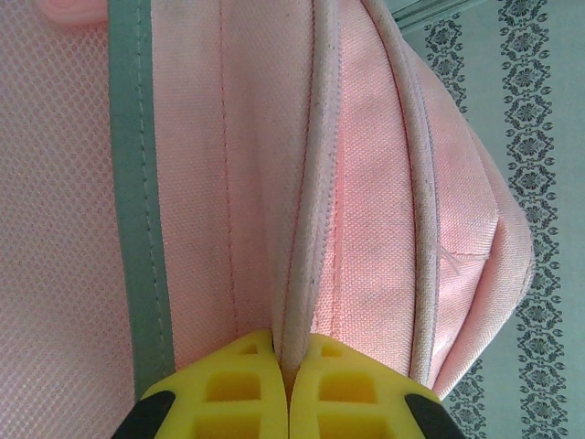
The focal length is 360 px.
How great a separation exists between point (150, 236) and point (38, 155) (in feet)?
0.118

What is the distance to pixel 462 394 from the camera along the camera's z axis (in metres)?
0.743

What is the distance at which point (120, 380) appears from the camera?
0.095 metres

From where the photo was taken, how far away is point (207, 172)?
9.6 centimetres

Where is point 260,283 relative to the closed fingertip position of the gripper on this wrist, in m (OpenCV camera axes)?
(-0.009, -0.018, 0.001)

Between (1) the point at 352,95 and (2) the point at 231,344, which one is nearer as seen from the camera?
(2) the point at 231,344

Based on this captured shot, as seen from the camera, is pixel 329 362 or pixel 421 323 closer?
pixel 329 362

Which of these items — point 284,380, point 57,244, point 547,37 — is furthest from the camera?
point 547,37

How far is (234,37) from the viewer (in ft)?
0.308

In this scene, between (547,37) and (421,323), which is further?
(547,37)

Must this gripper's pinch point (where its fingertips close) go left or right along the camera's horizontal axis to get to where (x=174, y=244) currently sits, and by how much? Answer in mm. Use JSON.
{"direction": "left", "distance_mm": 32}

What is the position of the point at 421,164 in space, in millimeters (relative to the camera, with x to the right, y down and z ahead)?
(41, -17, 109)

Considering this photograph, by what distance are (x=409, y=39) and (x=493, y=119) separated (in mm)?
255

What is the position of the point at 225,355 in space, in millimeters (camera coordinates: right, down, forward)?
(-14, 29, 77)

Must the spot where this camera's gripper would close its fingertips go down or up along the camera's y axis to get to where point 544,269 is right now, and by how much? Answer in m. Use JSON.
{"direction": "down", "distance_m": 0.054}

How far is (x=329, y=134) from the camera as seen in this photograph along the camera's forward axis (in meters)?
0.083

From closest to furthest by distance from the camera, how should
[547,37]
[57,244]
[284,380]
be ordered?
[284,380], [57,244], [547,37]

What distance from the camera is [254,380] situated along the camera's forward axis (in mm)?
70

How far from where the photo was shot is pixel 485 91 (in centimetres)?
67.6

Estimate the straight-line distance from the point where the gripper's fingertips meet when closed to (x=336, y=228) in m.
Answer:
0.035

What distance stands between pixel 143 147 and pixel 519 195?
724mm

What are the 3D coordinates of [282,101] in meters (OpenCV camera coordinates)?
(-0.001, -0.029, 0.086)

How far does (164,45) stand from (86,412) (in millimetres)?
99

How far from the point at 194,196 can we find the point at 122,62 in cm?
3.6

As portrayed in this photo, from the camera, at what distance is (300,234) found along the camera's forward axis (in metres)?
0.081

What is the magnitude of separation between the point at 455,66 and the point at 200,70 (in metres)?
0.761

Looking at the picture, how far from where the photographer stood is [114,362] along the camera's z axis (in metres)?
0.095
